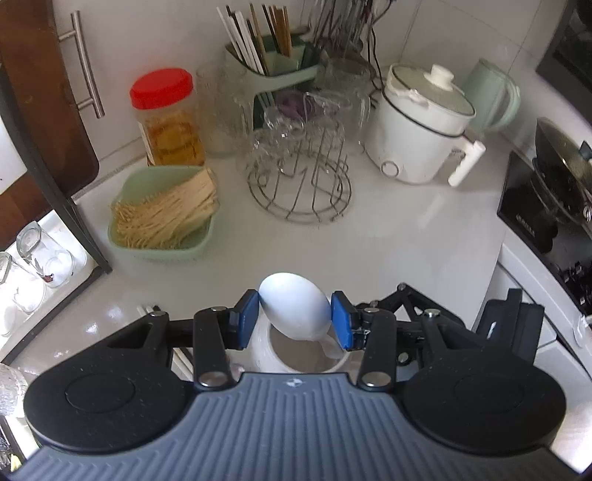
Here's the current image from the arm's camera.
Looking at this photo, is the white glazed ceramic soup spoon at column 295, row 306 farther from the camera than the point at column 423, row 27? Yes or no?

No

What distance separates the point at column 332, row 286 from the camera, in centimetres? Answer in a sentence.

The point at column 332, row 286 sits 35.6 cm from the camera.

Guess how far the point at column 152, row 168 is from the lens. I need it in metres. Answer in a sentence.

From the viewpoint of this photo, the point at column 152, row 168 is 0.341 m away.

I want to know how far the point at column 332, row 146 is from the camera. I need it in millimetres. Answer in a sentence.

The camera sees the point at column 332, row 146 at a depth of 427 mm.

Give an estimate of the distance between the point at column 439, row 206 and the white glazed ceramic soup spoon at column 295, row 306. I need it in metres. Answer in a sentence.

The straight-line distance between the point at column 439, row 206 and the white glazed ceramic soup spoon at column 295, row 306 is 0.448 m.

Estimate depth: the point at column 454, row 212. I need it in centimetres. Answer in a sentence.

From where the picture was taken, the point at column 454, row 212 is about 48.1 cm away.

